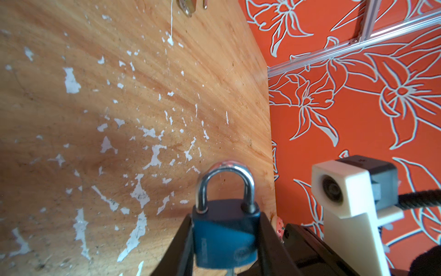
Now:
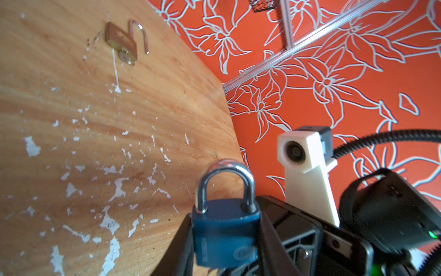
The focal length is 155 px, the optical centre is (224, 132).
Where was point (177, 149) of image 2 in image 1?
[217, 127]
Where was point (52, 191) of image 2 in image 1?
[86, 141]
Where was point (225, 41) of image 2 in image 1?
[286, 16]
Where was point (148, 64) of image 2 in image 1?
[204, 21]
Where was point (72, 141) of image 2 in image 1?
[116, 88]
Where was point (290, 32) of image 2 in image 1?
[372, 18]
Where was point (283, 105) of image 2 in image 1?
[334, 107]
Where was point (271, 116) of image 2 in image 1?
[316, 116]
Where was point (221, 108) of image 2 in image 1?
[262, 93]
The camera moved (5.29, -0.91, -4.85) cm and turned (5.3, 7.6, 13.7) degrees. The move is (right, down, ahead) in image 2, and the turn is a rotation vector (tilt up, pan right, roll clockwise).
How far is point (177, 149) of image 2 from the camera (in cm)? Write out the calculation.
Same point in image 1: (217, 127)
Lens distortion: small
Corrected for the turn = (217, 127) rotated by (-5.3, -7.6, -13.7) degrees = (197, 146)
Parallax in x = 197 - 177 = 20 px
Pixels from centre = 197 - 224 = -27 px
Depth = (focal length * move right - pixels from centre * move ahead) / parallax = (155 * 5.29 - (-27) * (-4.85)) / 20 = (819.95 - 130.95) / 20 = 689 / 20 = 34.5 cm
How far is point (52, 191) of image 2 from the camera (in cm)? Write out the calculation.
Same point in image 1: (86, 141)
Lens distortion: small
Corrected for the turn = (86, 141) rotated by (-5.3, -7.6, -13.7) degrees = (50, 199)
Parallax in y = 199 - 191 = 8 px, too small to triangulate
Estimated depth ≈ 15.8 cm
